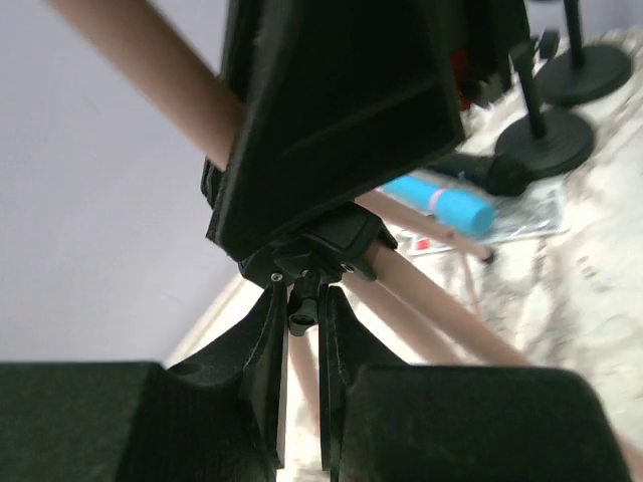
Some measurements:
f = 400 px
For the blue microphone at x=442, y=201 and the tripod hub at x=322, y=246, which is farther from the gripper's fingertips? The blue microphone.
What depth direction, closer to the camera or farther from it, takes the blue microphone at x=442, y=201 to the small black knob at x=301, y=310? Closer.
If the robot picked up the blue microphone at x=442, y=201, would it need to carry it left or right to reach the small black knob at x=301, y=310? Left.
